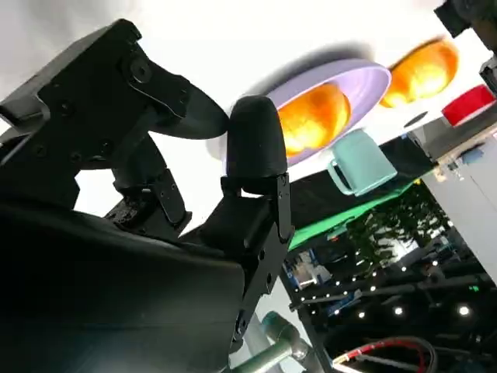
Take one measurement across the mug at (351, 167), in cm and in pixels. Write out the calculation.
Actual span ~ 9.6 cm
Edge pixels: (333, 180), (380, 149)
Span in the image = sqrt((380 - 333)**2 + (180 - 149)**2) = 56 px
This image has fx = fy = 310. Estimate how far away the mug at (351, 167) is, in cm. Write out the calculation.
Depth = focal length * actual span / span in the image = 310 * 9.6 / 56 = 53.1 cm
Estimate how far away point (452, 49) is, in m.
0.325
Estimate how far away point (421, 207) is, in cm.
390.5
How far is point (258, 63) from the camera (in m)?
0.220
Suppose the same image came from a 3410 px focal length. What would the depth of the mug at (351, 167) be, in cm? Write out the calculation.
Depth = focal length * actual span / span in the image = 3410 * 9.6 / 56 = 584.6 cm
